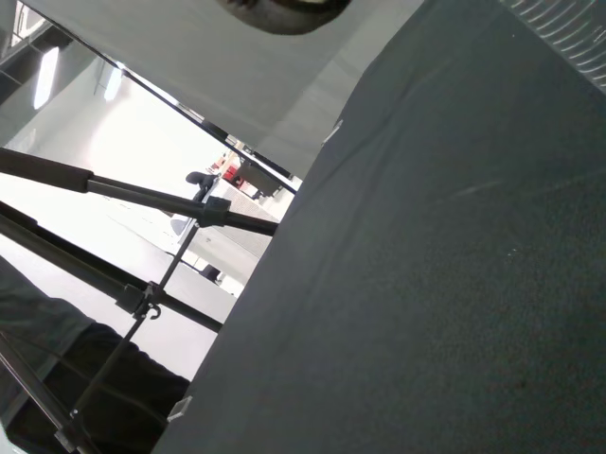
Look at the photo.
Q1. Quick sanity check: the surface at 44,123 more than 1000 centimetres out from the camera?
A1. Nope.

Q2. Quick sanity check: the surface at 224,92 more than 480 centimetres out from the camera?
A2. Nope.

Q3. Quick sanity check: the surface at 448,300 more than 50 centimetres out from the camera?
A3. Nope.

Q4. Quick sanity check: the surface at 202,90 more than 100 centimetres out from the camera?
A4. Yep.

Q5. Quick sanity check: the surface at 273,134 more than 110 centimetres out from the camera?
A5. Yep.

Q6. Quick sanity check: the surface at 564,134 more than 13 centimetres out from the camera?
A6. Yep.

